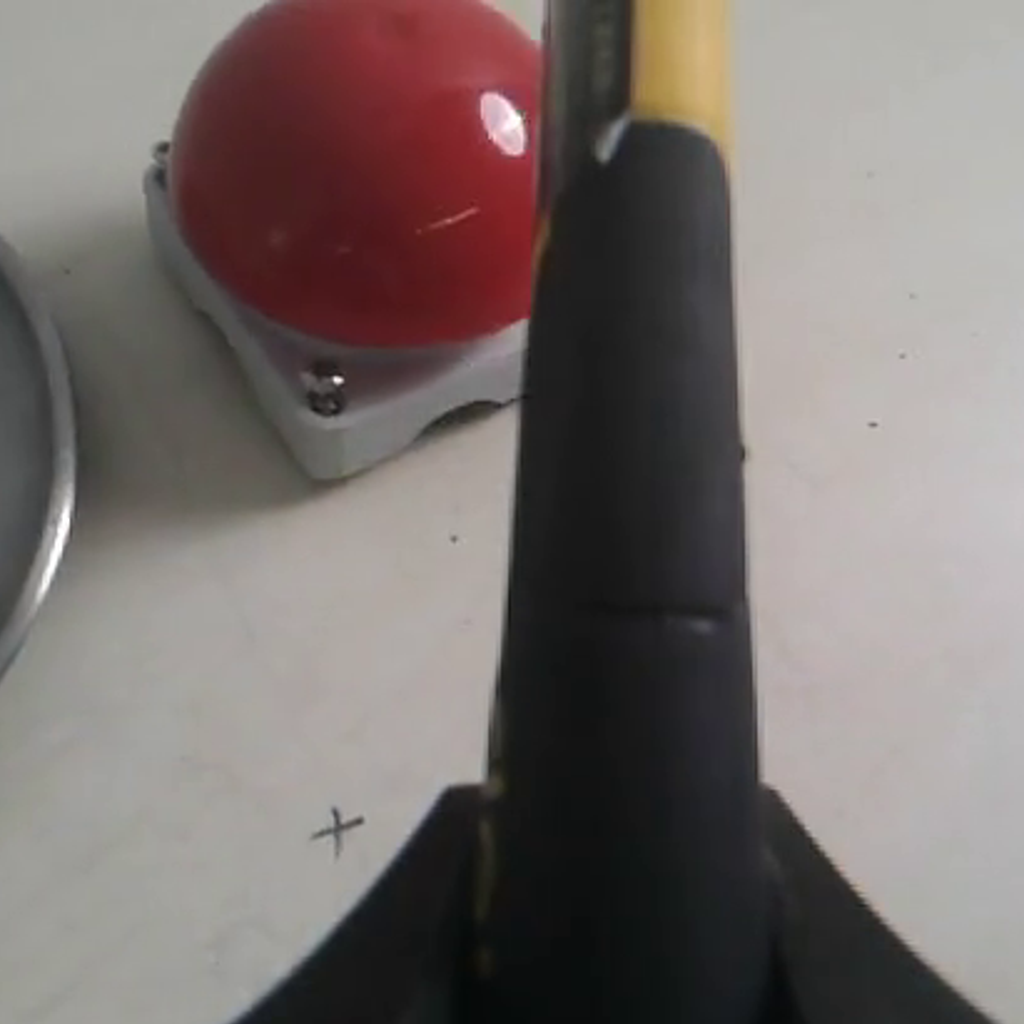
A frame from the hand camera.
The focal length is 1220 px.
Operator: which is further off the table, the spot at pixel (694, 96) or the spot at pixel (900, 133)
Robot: It's the spot at pixel (694, 96).
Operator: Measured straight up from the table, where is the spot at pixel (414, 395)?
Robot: It's 2.2 cm up.
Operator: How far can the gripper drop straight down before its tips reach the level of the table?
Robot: I'd estimate 13.0 cm.
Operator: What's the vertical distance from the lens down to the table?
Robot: It's 25.0 cm up.
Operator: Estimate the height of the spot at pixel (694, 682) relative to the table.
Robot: It's 17.0 cm up.
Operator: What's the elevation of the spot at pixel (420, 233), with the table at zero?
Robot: It's 5.9 cm up.
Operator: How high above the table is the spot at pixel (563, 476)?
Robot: It's 17.0 cm up.
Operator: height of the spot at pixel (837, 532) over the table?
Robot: Its height is 0.0 cm.
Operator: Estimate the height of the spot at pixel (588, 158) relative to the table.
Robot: Its height is 17.3 cm.
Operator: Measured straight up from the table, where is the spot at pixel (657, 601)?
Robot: Its height is 17.1 cm.
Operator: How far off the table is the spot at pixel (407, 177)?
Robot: It's 6.6 cm up.
